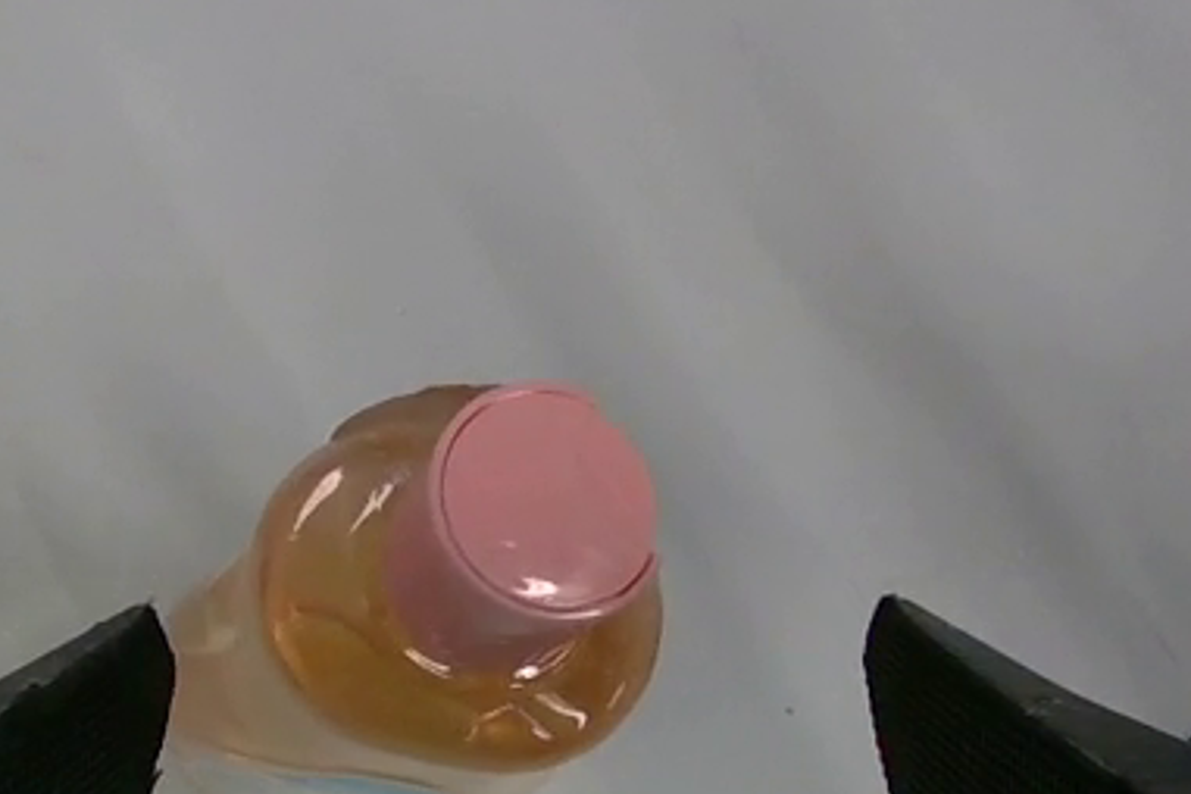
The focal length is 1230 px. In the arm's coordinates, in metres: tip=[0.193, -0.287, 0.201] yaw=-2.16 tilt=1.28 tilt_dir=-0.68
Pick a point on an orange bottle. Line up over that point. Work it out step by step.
Orange bottle: pixel (439, 617)
Spot straight below the gripper: (514, 632)
Gap right in the image ≈ -0.008 m
Gap up in the image ≈ 0.003 m
Image right, in the arm's axes = (cos(yaw), sin(yaw)) = (cos(-2.16), sin(-2.16)) = (-0.556, -0.831)
Image up, in the arm's axes = (-sin(yaw), cos(yaw)) = (0.831, -0.556)
Move = gap right × image right + gap up × image up = -0.008 × (-0.556, -0.831) + 0.003 × (0.831, -0.556) = (0.007, 0.005) m
Target = tip + move = (0.193, -0.287) + (0.007, 0.005) = (0.200, -0.282) m
Length of the move = √(0.007² + 0.005²) = 0.009 m
Lined up already (within 0.02 m)? 0.009 < 0.02, so yes
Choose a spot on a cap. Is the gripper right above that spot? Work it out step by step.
Cap: pixel (523, 539)
Spot straight below the gripper: (514, 632)
Gap right in the image ≈ -0.001 m
Gap up in the image ≈ 0.009 m
Image right, in the arm's axes = (cos(yaw), sin(yaw)) = (cos(-2.16), sin(-2.16)) = (-0.556, -0.831)
Image up, in the arm's axes = (-sin(yaw), cos(yaw)) = (0.831, -0.556)
Move = gap right × image right + gap up × image up = -0.001 × (-0.556, -0.831) + 0.009 × (0.831, -0.556) = (0.008, -0.004) m
Target = tip + move = (0.193, -0.287) + (0.008, -0.004) = (0.201, -0.291) m
Length of the move = √(0.008² + (-0.004)²) = 0.009 m
Lined up (within 0.02 m)? 0.009 < 0.02, so yes
